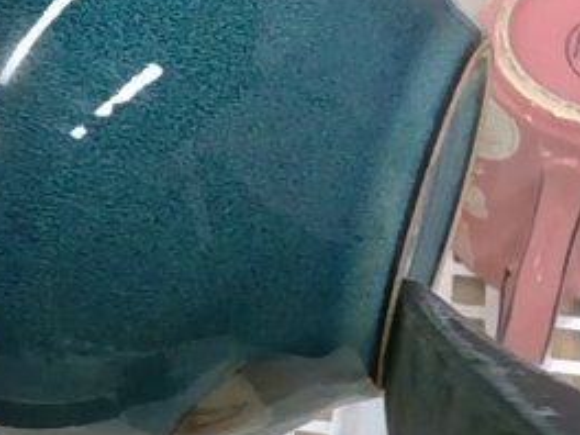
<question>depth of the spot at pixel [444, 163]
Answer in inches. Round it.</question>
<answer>5 in</answer>
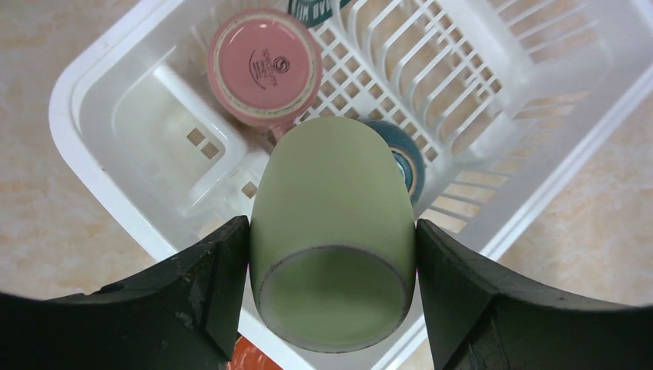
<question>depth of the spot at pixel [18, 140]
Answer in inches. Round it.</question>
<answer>13 in</answer>
